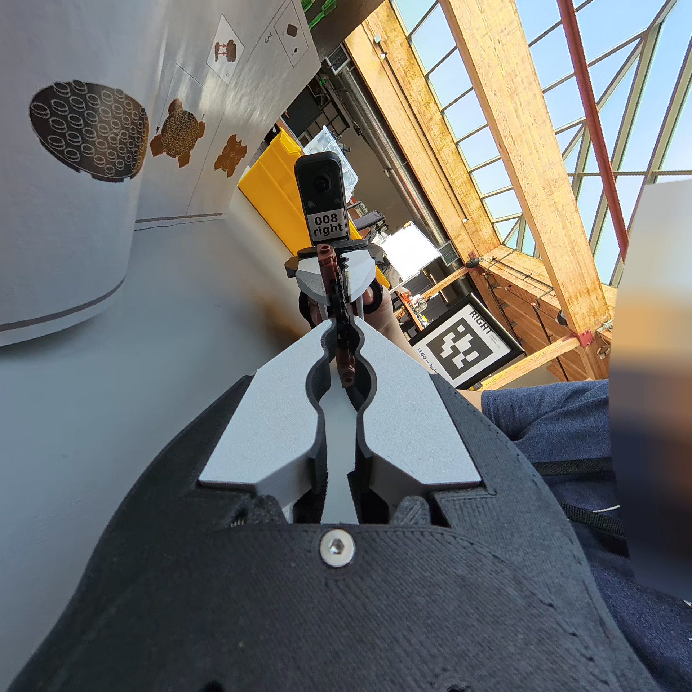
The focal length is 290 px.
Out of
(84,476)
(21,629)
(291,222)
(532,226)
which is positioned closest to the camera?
(21,629)

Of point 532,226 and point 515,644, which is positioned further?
point 532,226

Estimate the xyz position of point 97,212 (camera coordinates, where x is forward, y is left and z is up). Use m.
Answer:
(0.105, 0.090, 0.048)

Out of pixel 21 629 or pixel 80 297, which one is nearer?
pixel 21 629

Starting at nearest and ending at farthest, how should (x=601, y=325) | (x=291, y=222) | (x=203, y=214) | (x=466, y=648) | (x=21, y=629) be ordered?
(x=466, y=648) < (x=21, y=629) < (x=203, y=214) < (x=291, y=222) < (x=601, y=325)

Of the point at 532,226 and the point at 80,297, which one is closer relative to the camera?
the point at 80,297

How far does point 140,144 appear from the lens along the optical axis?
0.113 meters

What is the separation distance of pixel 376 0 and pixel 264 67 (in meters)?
0.130

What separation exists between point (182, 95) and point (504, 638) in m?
0.246

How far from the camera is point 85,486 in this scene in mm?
97

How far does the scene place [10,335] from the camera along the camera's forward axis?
96 mm

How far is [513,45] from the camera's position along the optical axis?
3.135 metres

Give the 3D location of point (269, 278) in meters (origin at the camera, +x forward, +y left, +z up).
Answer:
(0.342, 0.090, 0.080)

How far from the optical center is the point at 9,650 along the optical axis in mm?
69

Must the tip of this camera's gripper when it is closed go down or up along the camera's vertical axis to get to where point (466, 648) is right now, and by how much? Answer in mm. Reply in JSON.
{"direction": "down", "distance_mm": 56}

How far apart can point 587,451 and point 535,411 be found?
8.7cm

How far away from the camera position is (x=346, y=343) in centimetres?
14.0

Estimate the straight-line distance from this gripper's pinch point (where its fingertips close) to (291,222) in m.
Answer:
0.369

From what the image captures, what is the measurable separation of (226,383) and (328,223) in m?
0.205

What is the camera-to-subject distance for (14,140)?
8.1 centimetres

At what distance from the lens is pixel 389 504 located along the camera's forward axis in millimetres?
73

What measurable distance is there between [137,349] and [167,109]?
13.1 centimetres

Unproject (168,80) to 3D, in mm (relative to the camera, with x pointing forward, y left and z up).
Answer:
(148, 91, 135)

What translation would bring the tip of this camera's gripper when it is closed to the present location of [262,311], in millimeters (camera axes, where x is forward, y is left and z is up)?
(125, 80, 18)

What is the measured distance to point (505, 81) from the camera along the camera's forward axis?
10.713 feet

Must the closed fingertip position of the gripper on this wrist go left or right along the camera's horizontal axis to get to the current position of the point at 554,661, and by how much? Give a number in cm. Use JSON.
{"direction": "right", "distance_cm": 2.8}

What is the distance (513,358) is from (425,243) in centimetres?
346.1
